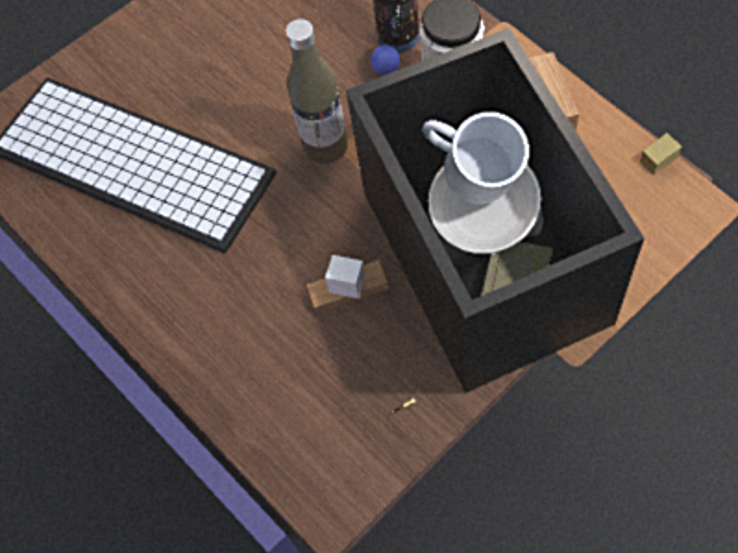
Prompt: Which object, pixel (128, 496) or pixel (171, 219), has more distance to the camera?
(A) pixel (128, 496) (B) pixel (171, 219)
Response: A

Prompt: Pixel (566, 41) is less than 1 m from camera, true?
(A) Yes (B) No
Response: B

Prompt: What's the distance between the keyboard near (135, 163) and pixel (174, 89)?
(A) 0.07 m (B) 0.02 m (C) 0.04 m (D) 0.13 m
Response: D

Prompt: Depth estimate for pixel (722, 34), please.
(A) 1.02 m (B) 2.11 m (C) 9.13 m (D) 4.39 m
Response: B

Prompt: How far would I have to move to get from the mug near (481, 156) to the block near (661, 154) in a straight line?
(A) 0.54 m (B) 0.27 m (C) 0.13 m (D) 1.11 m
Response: B

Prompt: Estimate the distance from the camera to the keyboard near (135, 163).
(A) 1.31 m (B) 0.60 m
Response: A

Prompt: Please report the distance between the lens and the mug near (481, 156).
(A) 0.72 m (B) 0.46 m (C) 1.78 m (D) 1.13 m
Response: D

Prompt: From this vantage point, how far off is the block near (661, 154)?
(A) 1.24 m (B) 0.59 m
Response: A

